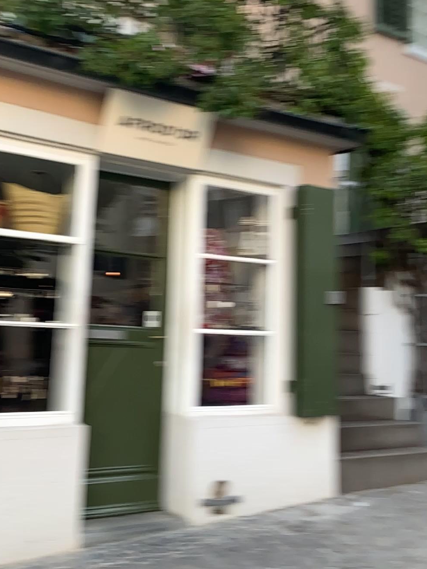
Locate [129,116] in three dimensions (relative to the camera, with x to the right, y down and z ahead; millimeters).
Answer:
(-531, -1068, 4355)

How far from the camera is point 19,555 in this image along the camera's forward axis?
384 centimetres

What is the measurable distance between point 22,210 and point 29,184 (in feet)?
0.57

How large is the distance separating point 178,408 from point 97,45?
2.34 meters

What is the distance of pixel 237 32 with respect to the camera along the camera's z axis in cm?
436

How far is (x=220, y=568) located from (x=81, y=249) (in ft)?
6.52

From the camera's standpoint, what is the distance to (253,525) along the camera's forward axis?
4.41m

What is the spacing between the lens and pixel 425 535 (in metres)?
4.33

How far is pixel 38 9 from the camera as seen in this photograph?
12.4ft

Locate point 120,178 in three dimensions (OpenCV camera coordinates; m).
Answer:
(-0.65, -0.74, 4.79)

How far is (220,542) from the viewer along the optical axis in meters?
4.13

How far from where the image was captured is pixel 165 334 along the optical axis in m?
4.77

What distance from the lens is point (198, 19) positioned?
14.2 feet

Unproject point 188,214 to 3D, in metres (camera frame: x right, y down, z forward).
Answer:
(-0.17, -0.48, 4.73)

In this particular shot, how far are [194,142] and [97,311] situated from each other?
4.27 feet

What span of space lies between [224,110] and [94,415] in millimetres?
2162

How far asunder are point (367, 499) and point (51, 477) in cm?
228

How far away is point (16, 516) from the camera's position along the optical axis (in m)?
3.90
